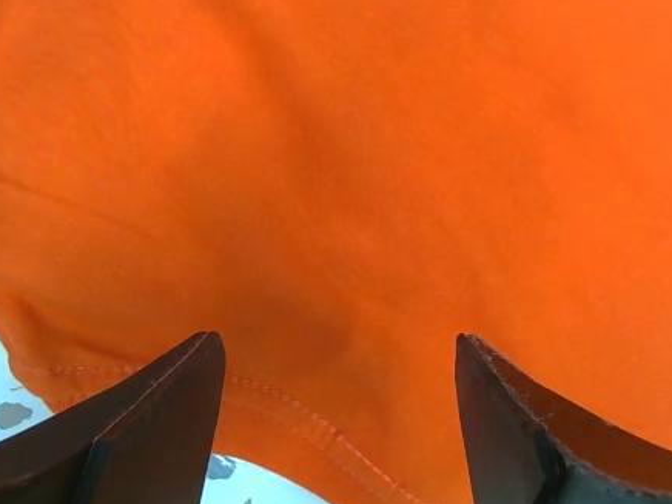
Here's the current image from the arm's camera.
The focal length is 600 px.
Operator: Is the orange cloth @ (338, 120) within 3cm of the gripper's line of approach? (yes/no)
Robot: Yes
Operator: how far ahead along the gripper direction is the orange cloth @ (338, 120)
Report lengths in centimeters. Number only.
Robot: 7.4
